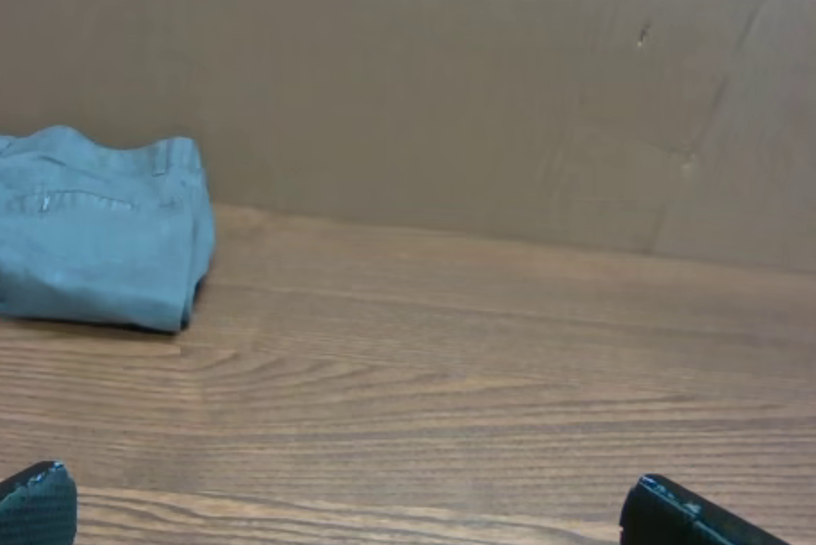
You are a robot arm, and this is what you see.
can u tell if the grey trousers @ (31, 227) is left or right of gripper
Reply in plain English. Horizontally, the grey trousers @ (31, 227) are offset from the gripper to the left.
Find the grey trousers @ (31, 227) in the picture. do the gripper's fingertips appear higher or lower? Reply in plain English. In the picture, the gripper's fingertips appear lower than the grey trousers @ (31, 227).
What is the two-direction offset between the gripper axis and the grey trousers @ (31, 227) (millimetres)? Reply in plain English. To line the gripper up with the grey trousers @ (31, 227) in its own frame, it should move 234 mm to the left and 70 mm down.
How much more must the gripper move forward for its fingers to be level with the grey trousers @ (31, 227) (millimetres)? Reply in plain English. The grey trousers @ (31, 227) lie ahead of the gripper tips, along the gripper axis, by 324 mm.
